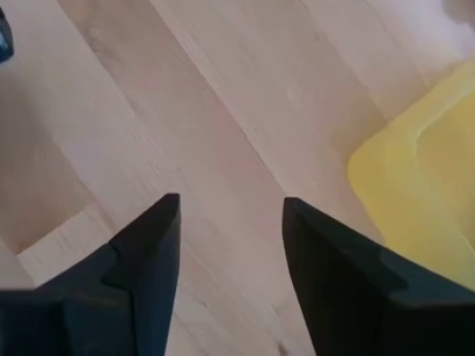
**Does aligning the hand with the yellow bin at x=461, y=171 involve moving right?**
yep

**I want to know how far the yellow bin is from the camera. Report lengths in inches. Answer in a sentence.**
Relative to the camera, the yellow bin sits at a depth of 10 inches.

